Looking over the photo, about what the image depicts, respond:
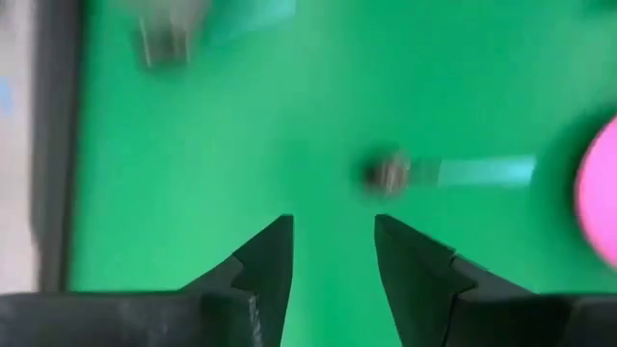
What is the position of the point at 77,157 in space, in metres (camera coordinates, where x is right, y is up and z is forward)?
(-0.240, 0.020, 0.318)

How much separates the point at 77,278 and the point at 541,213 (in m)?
0.510

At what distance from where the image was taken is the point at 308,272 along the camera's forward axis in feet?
1.108

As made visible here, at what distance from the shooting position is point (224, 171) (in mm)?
328

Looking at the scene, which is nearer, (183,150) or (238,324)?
(238,324)

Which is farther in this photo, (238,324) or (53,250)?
(53,250)

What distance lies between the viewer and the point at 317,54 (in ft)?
1.074

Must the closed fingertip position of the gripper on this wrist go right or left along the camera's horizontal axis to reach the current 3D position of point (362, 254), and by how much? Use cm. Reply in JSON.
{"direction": "right", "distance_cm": 4.6}

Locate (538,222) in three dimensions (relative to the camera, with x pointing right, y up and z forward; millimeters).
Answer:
(257, -52, 350)

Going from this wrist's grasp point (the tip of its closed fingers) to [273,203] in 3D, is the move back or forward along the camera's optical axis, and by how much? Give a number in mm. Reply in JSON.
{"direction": "forward", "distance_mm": 223}

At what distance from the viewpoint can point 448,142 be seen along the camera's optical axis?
0.340m

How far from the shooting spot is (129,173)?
0.323m

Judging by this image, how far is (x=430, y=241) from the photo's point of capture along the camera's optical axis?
0.084m

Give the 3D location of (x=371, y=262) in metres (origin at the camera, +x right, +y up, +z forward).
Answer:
(0.066, -0.094, 0.341)

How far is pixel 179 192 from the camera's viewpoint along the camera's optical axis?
326 millimetres

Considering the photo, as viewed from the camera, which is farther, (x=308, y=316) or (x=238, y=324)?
(x=308, y=316)

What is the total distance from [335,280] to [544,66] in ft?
1.082

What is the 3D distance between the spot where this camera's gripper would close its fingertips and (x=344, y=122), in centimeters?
23.7

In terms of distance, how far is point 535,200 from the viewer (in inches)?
13.74

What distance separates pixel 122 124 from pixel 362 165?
9.95 inches

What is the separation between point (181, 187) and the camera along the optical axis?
326 millimetres

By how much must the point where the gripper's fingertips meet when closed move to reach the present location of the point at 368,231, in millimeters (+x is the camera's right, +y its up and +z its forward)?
(52, -41, 230)

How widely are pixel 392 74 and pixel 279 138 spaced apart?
0.139m

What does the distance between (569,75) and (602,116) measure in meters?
0.060

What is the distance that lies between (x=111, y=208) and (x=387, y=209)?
0.291m
